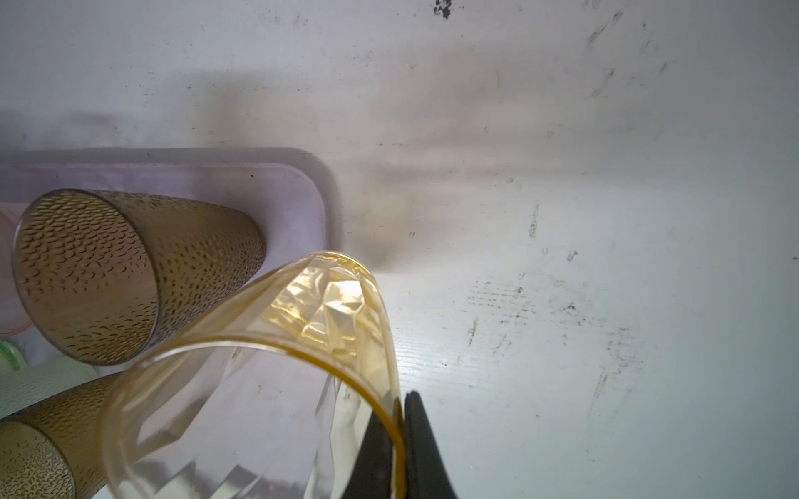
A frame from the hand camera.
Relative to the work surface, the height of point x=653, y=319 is zero centimetres.
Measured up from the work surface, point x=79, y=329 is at nine centimetres.
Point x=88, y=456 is seven centimetres above the work surface.
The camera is twenty centimetres above the work surface.
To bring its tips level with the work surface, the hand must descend twelve centimetres.
